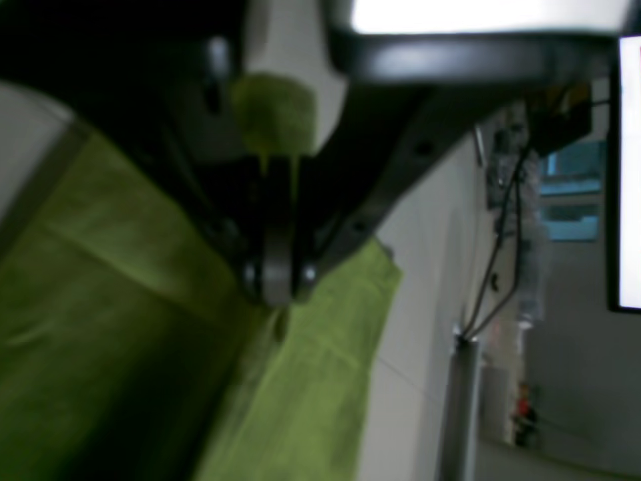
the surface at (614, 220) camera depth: 0.54 meters
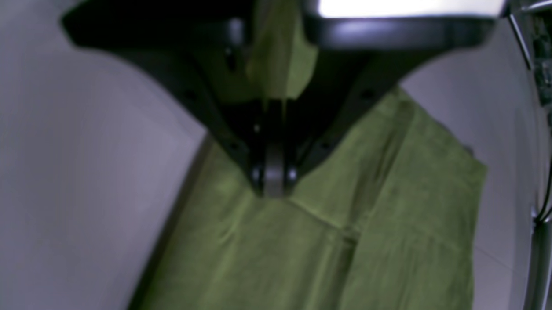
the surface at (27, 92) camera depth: 0.07 meters
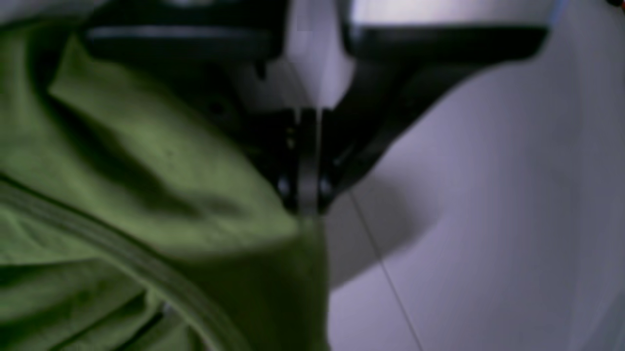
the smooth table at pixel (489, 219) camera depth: 0.19 meters
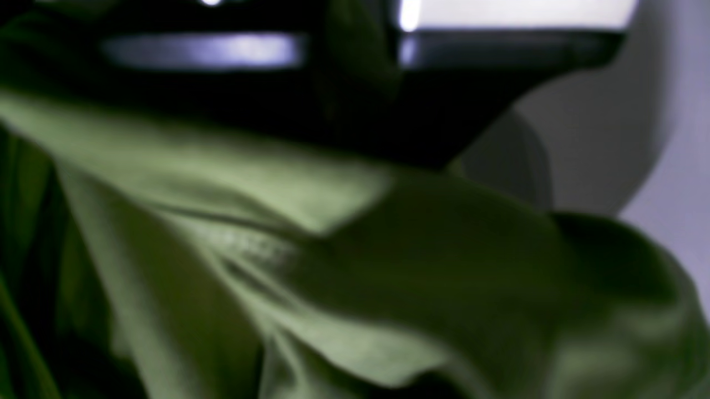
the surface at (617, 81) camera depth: 0.10 meters
